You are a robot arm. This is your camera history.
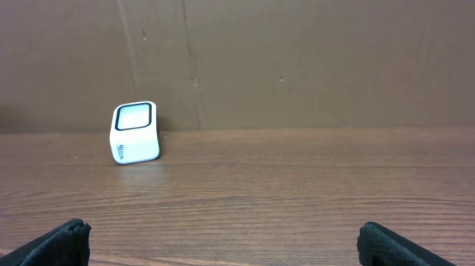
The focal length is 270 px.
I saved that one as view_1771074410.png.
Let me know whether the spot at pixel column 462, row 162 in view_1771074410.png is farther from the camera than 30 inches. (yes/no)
No.
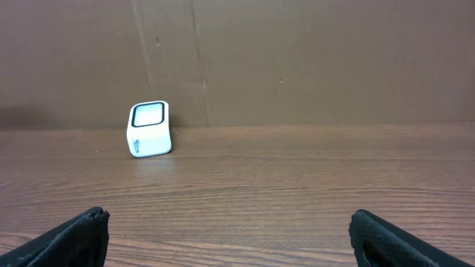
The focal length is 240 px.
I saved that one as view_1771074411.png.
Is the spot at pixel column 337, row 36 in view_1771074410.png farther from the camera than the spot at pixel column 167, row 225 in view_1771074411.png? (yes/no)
Yes.
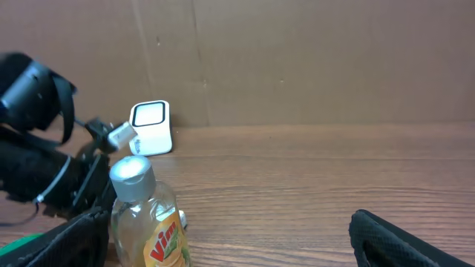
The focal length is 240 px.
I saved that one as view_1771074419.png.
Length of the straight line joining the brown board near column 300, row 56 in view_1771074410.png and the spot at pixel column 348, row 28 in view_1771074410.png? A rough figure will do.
4 inches.
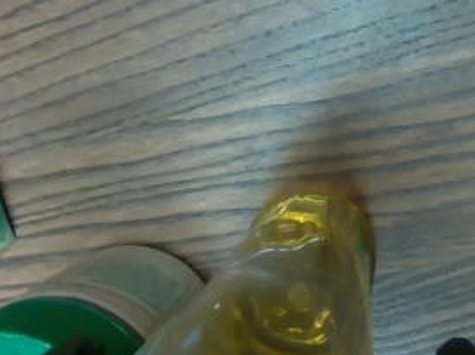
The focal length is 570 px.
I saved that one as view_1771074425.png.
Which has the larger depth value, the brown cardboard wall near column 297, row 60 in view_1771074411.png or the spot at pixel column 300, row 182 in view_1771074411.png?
The brown cardboard wall near column 297, row 60 in view_1771074411.png.
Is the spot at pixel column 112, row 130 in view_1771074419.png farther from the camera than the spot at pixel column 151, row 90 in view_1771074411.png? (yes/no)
No.
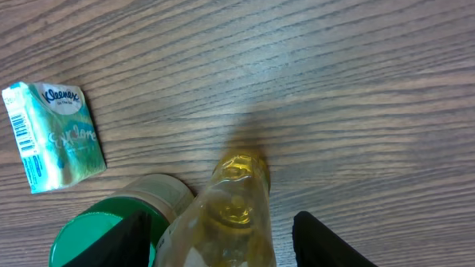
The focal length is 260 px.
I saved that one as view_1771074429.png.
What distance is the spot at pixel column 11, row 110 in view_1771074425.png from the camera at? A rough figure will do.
9 inches.
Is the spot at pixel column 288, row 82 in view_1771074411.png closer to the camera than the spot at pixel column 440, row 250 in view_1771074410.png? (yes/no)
No.
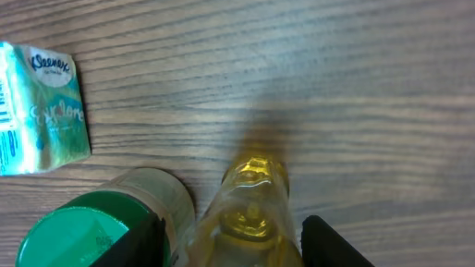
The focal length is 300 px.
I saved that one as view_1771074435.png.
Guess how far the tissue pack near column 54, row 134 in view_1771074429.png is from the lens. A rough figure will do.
7 inches.
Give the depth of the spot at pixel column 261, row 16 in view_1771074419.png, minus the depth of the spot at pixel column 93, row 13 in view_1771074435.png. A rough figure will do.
12 inches.
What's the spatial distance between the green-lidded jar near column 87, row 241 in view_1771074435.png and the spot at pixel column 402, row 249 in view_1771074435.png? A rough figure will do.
8 inches.
